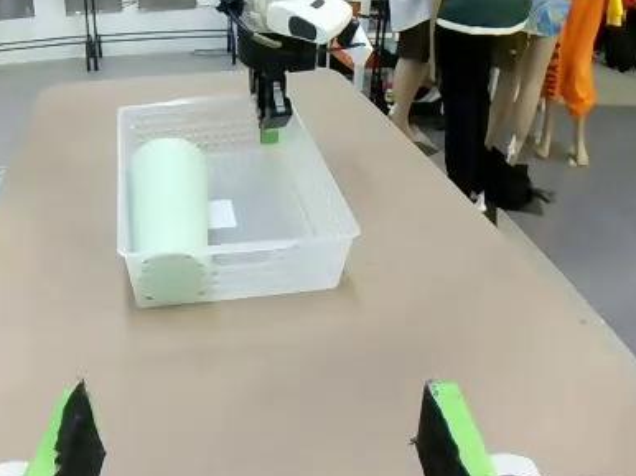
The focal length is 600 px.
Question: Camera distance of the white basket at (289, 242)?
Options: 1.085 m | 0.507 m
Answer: 0.507 m

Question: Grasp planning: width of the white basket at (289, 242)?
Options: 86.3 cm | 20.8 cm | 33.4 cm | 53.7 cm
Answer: 20.8 cm

